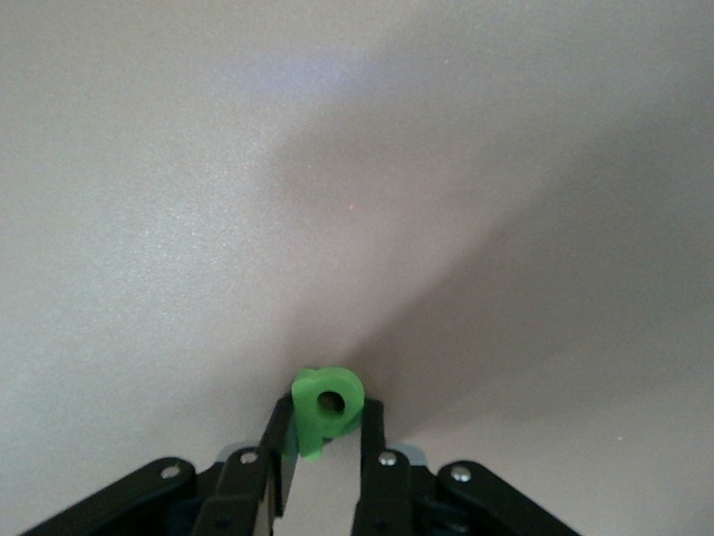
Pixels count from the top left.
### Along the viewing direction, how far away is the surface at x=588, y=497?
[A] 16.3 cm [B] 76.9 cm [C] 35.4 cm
A

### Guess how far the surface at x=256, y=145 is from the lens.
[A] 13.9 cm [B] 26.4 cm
A

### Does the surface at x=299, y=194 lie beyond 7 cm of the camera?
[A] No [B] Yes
B

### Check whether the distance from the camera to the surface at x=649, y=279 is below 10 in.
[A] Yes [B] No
A

